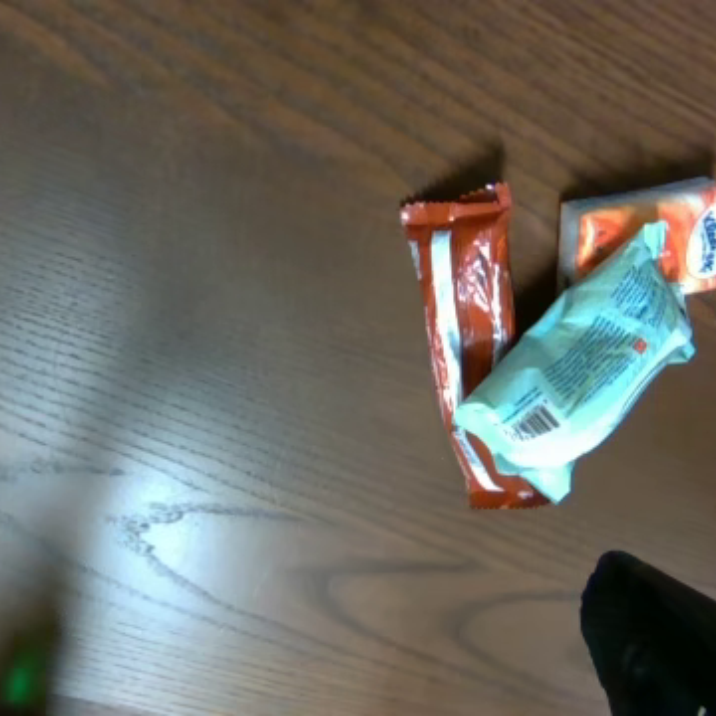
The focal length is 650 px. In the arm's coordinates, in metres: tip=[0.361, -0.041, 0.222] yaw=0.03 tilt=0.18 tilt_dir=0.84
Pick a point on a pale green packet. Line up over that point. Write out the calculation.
Pale green packet: pixel (557, 394)
Going straight down, the gripper lands at: (212, 275)
Error right in the image ≈ 0.152 m
Error up in the image ≈ -0.044 m
Image right, in the arm's axes = (cos(yaw), sin(yaw)) = (cos(0.03), sin(0.03)) = (1.000, 0.030)
Image up, in the arm's axes = (-sin(yaw), cos(yaw)) = (-0.030, 1.000)
Move = error right * image right + error up * image up = 0.152 * (1.000, 0.030) + (-0.044) * (-0.030, 1.000) = (0.153, -0.039) m
Target = tip + move = (0.361, -0.041) + (0.153, -0.039) = (0.514, -0.080) m
Distance to move = sqrt(0.153^2 + (-0.039)^2) = 0.158 m
Lined up to begin with (within 0.02 m)? 0.158 >= 0.02, so no
